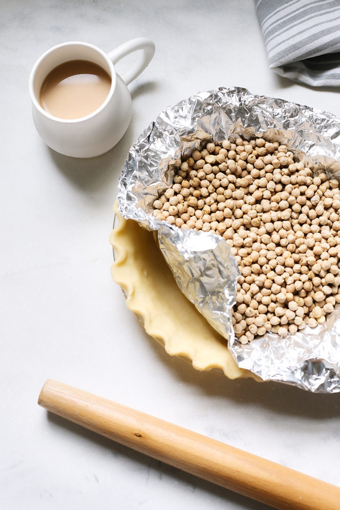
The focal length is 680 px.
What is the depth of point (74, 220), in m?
0.655
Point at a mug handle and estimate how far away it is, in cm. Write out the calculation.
Position in the image: (130, 49)
Endpoints: (121, 77), (149, 39)
Apparent size = √((149 - 121)² + (77 - 39)²) = 47 px
Real size ≈ 4.3 cm
Distance = focal length × real size / apparent size = 680 × 4.3 / 47 = 62.2 cm
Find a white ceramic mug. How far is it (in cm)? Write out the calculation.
Position in the image: (105, 115)
Endpoints: (56, 150), (140, 37)
Apparent size = √((140 - 56)² + (150 - 37)²) = 141 px
Real size ≈ 12.6 cm
Distance = focal length × real size / apparent size = 680 × 12.6 / 141 = 60.8 cm
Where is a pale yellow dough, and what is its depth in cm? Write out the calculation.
Position in the image: (165, 302)
Endpoints: (114, 206), (229, 377)
Apparent size = √((229 - 114)² + (377 - 206)²) = 206 px
Real size ≈ 18.2 cm
Distance = focal length × real size / apparent size = 680 × 18.2 / 206 = 60.1 cm
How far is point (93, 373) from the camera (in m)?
0.641
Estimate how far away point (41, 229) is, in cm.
65.9
